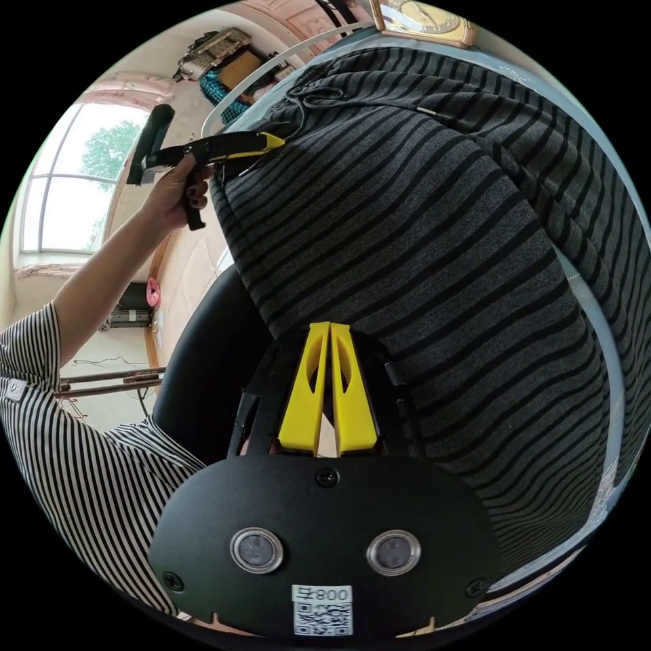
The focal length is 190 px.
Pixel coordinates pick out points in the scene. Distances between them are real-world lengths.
Prompt: If I drew a straight line from the spot at pixel (279, 234) to the spot at pixel (310, 435), how long would it be?
Response: About 21.3 centimetres

Prompt: the spot at pixel (183, 241) vs the spot at pixel (266, 200), which is further away
Response: The spot at pixel (183, 241)

Prompt: How far off is the spot at pixel (310, 435) from whoever took this picture?
Response: About 6.2 centimetres

Prompt: how far apart the spot at pixel (245, 194) and the spot at pixel (183, 241)
Response: About 212.1 centimetres

Prompt: Going by depth from the camera, is the spot at pixel (420, 246) the nearer one relative to the spot at pixel (245, 194)? Reply YES or NO.
Response: YES

Prompt: Report the point-to-point distance between the spot at pixel (420, 246) and the spot at pixel (266, 420).
Response: About 15.7 centimetres

Prompt: Relative to the spot at pixel (266, 420), how far back does the spot at pixel (279, 234) sit?
Response: About 13.8 centimetres

